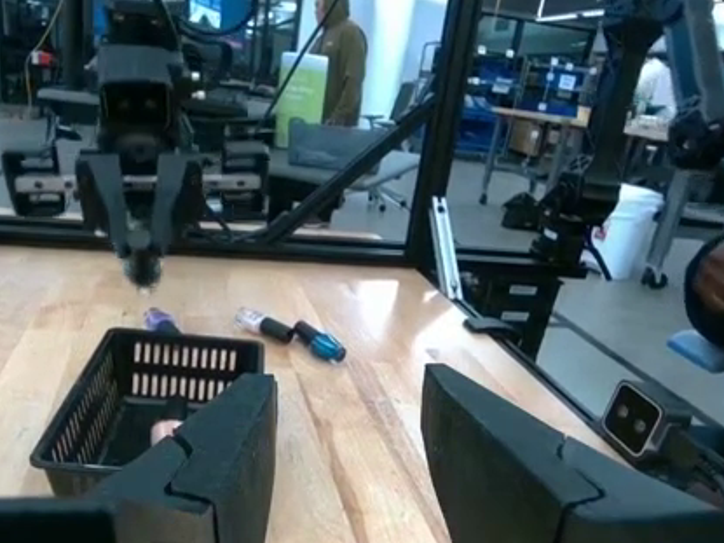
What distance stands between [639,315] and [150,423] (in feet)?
10.853

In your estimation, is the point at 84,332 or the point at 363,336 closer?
the point at 84,332

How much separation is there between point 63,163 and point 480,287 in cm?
64.1

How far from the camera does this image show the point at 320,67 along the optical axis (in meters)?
1.297

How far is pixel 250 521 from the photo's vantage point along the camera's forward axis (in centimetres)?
7.6

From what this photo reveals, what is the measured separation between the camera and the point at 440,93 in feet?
2.481

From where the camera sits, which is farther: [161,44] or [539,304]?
[539,304]

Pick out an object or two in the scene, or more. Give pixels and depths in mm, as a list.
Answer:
- table [377,384]: 493 mm

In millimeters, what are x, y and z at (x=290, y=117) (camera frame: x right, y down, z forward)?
(-152, -318, 1169)

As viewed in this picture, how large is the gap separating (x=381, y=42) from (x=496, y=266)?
4.066 m

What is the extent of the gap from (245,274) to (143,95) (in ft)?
1.205

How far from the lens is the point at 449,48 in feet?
2.447

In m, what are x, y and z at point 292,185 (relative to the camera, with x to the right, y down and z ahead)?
(-0.136, -0.162, 1.073)

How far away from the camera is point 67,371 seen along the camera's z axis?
16.68 inches

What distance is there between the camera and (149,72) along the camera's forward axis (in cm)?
34.7

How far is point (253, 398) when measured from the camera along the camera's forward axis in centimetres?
8.6

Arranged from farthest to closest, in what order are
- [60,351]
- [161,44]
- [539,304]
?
[539,304] > [60,351] > [161,44]

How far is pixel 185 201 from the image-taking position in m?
0.357
